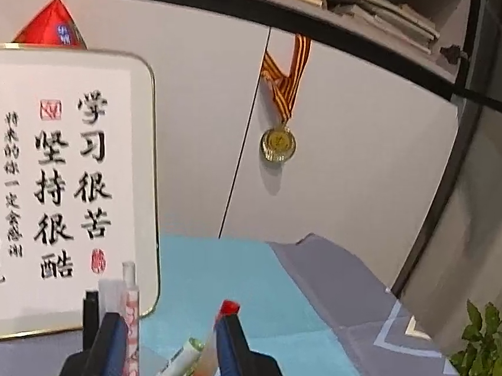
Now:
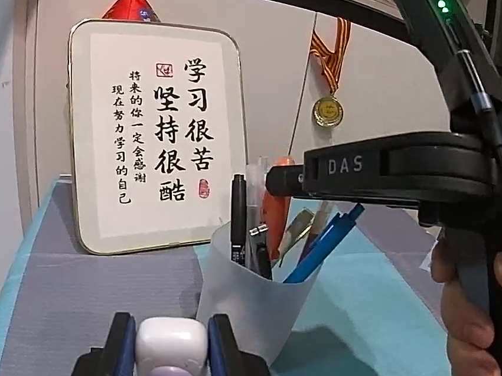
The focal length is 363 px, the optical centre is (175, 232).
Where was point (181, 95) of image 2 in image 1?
[71, 141]
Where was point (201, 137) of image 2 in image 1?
[96, 196]
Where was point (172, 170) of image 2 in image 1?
[56, 240]
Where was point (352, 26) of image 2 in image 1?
[312, 45]
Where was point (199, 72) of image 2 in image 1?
[98, 110]
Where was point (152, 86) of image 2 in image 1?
[33, 132]
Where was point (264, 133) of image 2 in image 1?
[205, 169]
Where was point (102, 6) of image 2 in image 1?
[21, 21]
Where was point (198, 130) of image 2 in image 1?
[91, 187]
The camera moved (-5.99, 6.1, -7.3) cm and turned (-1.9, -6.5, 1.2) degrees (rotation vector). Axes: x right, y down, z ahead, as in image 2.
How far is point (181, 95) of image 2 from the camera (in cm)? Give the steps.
In image 1: (71, 141)
Lens distortion: too large to triangulate
Depth by eye ~ 35.7 cm
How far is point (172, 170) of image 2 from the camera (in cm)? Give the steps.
In image 1: (56, 240)
Lens distortion: too large to triangulate
Depth by eye ~ 36.3 cm
